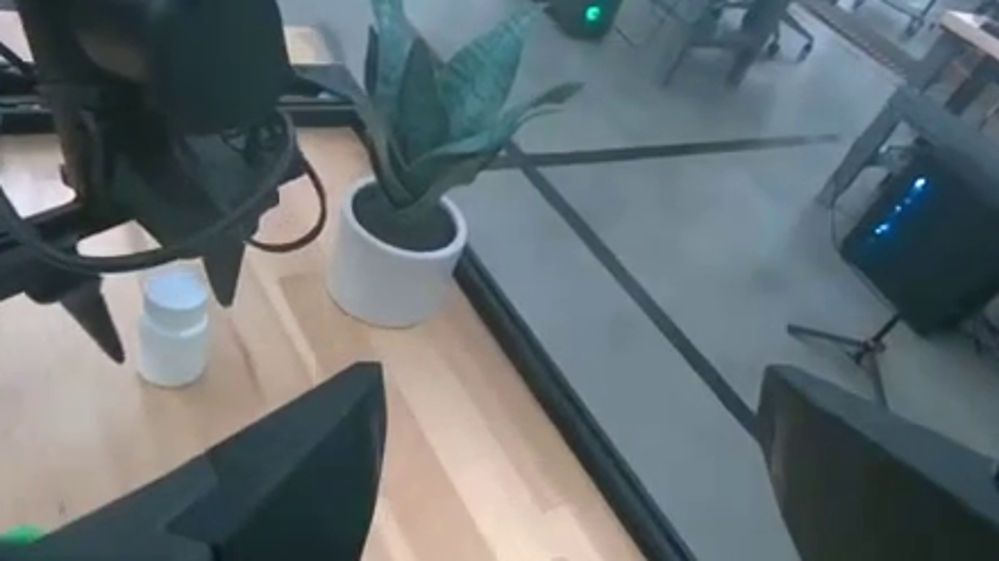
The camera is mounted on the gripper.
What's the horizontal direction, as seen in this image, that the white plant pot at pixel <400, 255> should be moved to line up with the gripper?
Right

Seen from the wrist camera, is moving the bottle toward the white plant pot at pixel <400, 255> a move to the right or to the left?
Right

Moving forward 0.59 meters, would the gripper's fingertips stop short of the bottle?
No

